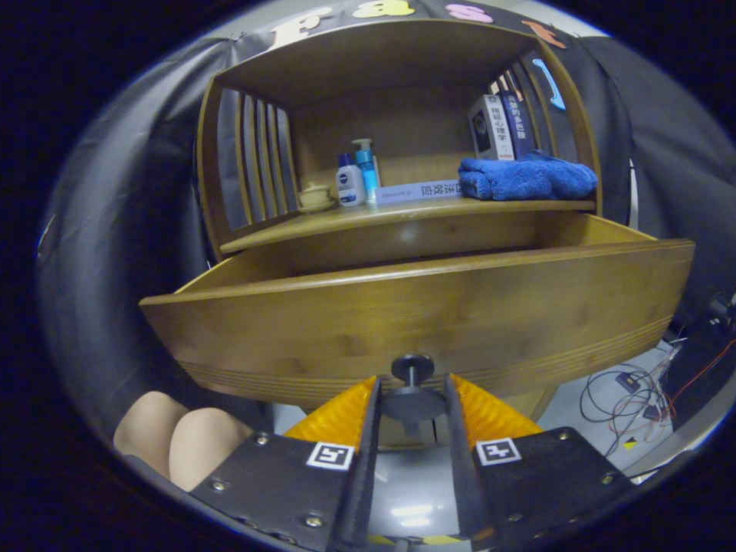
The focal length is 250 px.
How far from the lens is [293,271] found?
0.476 m

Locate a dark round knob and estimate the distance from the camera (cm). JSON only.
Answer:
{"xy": [412, 400], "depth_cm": 11.3}

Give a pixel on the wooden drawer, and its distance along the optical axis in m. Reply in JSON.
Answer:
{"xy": [422, 307], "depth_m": 0.134}

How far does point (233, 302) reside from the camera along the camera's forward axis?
15.7cm

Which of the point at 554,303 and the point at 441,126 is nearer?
the point at 554,303

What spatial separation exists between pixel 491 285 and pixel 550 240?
0.317 meters

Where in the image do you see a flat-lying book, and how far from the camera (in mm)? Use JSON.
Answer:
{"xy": [418, 191], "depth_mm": 426}

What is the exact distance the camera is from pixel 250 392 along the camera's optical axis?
7.72 inches

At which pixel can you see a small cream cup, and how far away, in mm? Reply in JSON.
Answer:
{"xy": [314, 196], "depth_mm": 525}

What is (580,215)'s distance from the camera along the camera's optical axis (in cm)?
22.9

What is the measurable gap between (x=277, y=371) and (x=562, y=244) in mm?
405

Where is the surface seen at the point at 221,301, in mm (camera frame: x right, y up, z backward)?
(-107, -19, -159)

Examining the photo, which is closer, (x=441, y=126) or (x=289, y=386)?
(x=289, y=386)

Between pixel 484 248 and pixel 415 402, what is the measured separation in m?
0.372

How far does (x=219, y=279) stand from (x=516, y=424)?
32.3 centimetres

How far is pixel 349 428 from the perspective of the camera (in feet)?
0.279

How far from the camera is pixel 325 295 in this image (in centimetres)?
14.1

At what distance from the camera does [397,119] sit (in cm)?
50.8

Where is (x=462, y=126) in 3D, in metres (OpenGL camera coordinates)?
(0.212, 0.437, -0.487)

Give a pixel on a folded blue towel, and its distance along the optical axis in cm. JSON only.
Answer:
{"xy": [527, 178], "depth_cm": 22.2}

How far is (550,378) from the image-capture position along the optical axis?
14.0cm

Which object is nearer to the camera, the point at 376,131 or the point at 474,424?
the point at 474,424
